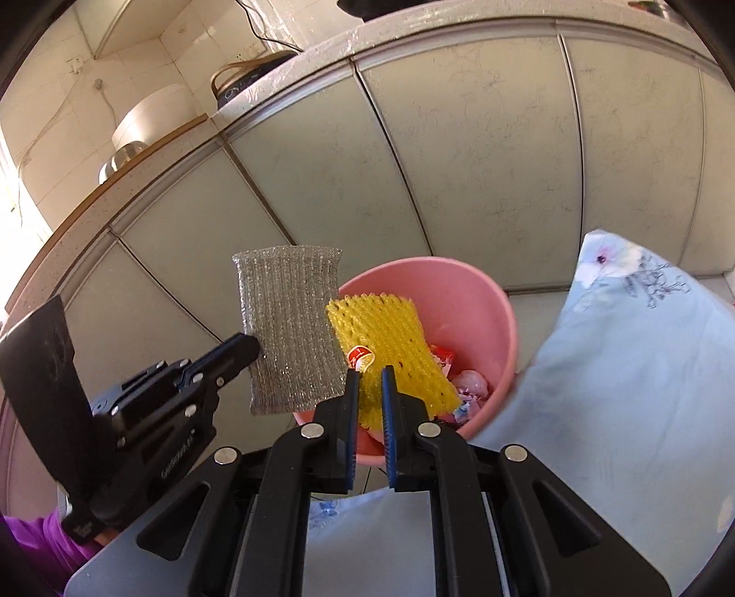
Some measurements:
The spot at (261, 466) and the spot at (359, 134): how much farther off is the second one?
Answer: 438 mm.
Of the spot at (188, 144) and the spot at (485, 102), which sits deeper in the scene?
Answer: The spot at (188, 144).
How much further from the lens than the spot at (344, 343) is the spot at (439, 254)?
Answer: 558 mm.
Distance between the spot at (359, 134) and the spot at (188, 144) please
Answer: 384 mm.
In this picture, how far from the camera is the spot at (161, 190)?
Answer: 430 mm.
